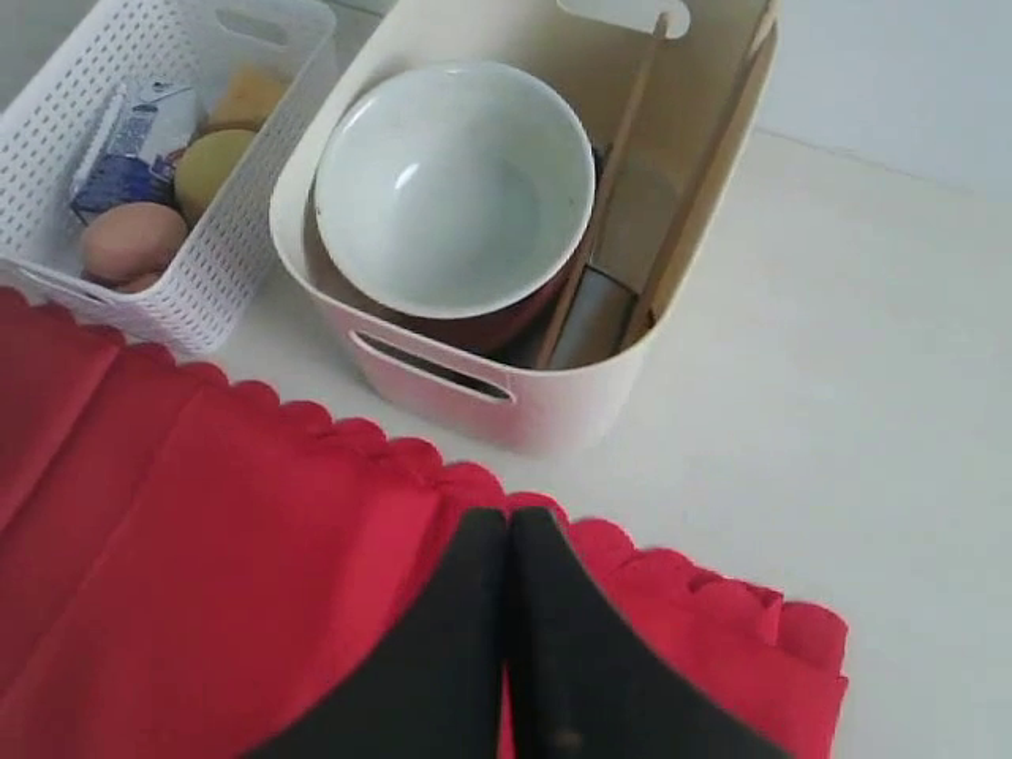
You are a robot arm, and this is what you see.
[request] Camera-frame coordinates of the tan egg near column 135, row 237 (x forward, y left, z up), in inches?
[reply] (16.9, 7.9, 2.4)
